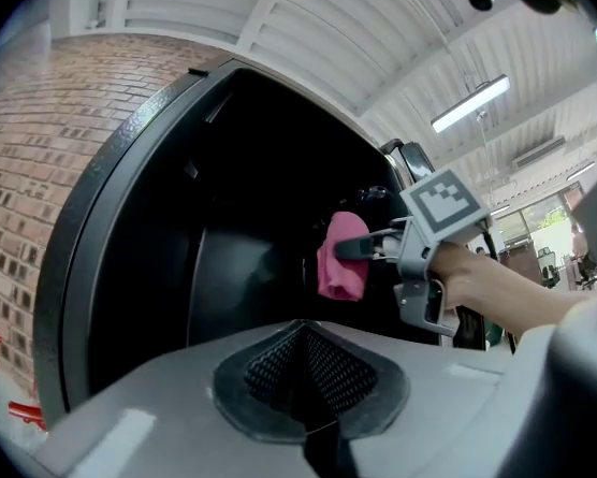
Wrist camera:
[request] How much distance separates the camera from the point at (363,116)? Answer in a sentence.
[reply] That's 63.9 in.
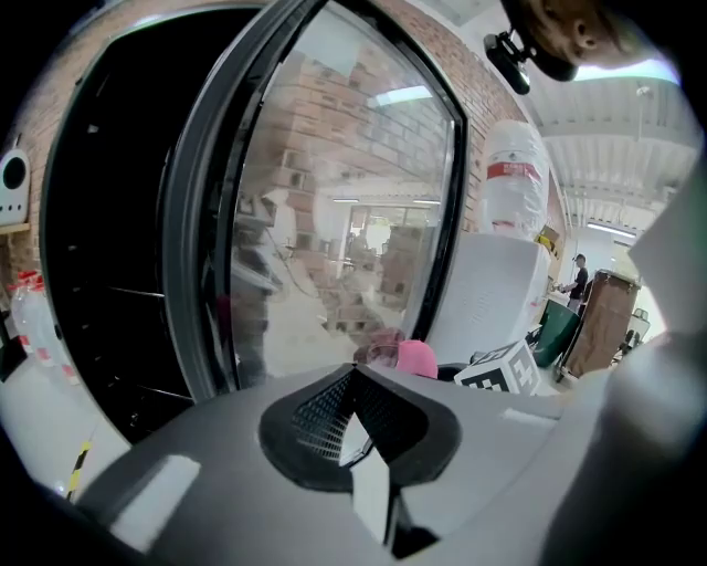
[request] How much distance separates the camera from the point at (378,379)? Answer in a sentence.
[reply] That's 3.3 in.
